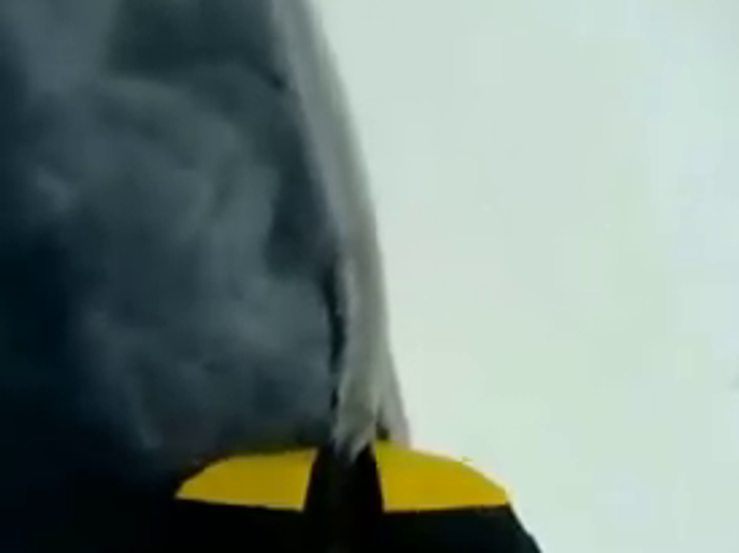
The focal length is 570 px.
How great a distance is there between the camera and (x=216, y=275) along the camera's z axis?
0.382 feet

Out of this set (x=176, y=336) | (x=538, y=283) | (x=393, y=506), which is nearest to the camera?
(x=393, y=506)

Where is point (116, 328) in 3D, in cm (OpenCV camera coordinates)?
(-4.9, 1.2, 10.5)

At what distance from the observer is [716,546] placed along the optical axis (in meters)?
0.20

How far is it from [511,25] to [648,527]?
0.20 meters

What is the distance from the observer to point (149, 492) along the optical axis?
0.10 metres

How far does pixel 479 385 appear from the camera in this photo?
15.6 cm

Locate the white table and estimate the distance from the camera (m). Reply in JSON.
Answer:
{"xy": [640, 135], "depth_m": 0.225}

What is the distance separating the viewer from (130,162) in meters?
0.11

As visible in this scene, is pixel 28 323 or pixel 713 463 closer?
pixel 28 323

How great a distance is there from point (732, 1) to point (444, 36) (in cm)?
36.0

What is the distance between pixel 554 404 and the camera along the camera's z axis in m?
0.17

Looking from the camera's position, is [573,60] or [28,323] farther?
[573,60]

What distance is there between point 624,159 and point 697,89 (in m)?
0.11

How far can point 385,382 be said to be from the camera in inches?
5.39

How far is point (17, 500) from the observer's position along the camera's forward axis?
0.09 meters

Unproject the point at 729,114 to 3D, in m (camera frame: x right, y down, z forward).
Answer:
(0.220, -0.088, 0.286)

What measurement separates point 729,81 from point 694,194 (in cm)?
13.2
